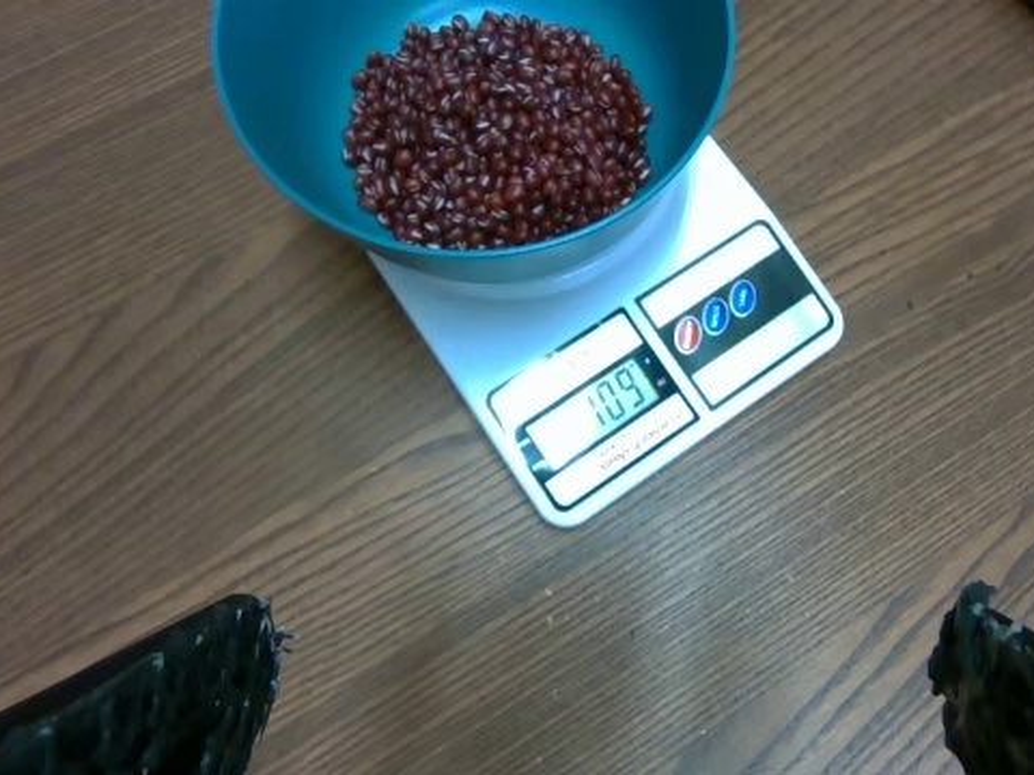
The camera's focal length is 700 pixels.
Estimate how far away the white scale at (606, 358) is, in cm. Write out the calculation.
Actual span ≈ 15.0 cm
Edges: (465, 398), (761, 201)
Span in the image = √((761 − 465)² + (398 − 201)²) = 356 px
Distance = focal length × actual span ÷ span in the image = 700 × 15.0 ÷ 356 = 29.5 cm
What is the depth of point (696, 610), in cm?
28.1
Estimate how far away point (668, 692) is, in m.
0.273
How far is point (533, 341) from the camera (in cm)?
28.2
